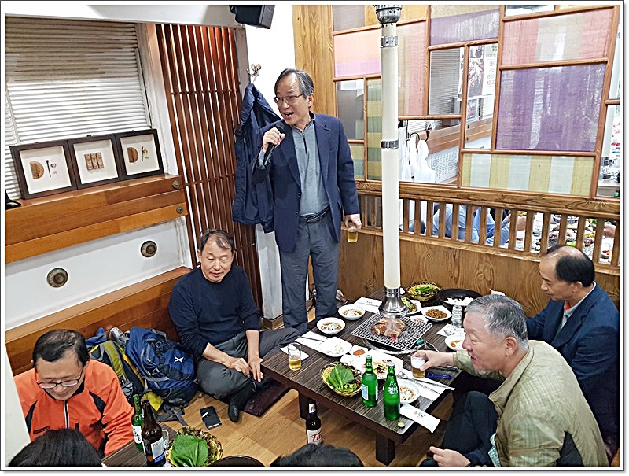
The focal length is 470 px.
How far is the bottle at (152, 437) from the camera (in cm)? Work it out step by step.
Opposite edges: (146, 399), (157, 466)
Real span: about 23.2 cm
Span in the image = sqrt((157 - 146)^2 + (466 - 399)^2) = 68 px
Distance = focal length * real span / span in the image = 470 * 23.2 / 68 = 160.4 cm
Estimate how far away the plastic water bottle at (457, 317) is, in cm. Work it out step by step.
Opposite edges: (457, 304), (456, 333)
Real span: about 14.7 cm
Span in the image = sqrt((457 - 456)^2 + (333 - 304)^2) = 29 px
Distance = focal length * real span / span in the image = 470 * 14.7 / 29 = 238.2 cm
